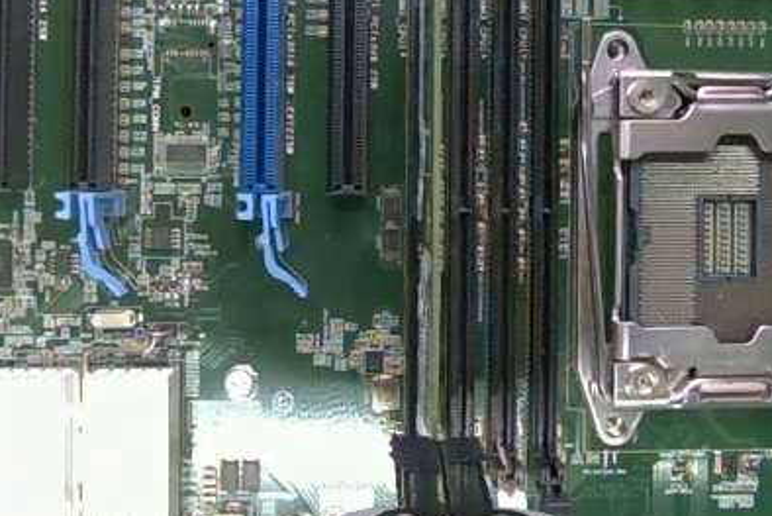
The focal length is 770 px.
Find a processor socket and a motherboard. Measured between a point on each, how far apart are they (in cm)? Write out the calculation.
Processor socket: pixel (727, 236), depth ≈ 19.5 cm
Motherboard: pixel (300, 83), depth ≈ 19.2 cm
Offset across the image ≈ 11.4 cm
Depth offset = 19.5 − 19.2 = 0.3 cm
Total distance = √(offset across the image² + depth offset²) = √(11.4² + 0.3²) = 11.4 cm
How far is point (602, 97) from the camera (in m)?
0.194
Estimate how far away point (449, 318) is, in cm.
19.1
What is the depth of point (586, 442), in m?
0.195
